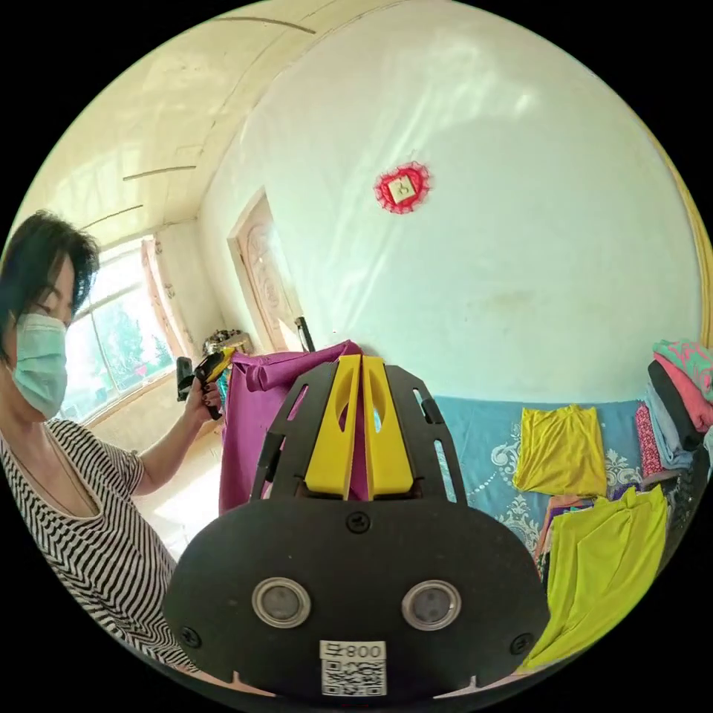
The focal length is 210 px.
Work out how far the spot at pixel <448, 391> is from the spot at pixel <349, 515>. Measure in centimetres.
107.1 cm

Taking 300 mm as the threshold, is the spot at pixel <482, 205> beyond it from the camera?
yes

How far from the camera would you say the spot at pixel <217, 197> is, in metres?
1.650 m

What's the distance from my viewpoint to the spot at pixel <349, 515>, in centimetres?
4.6 cm

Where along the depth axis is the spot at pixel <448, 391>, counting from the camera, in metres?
1.003 m

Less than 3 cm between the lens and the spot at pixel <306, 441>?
no

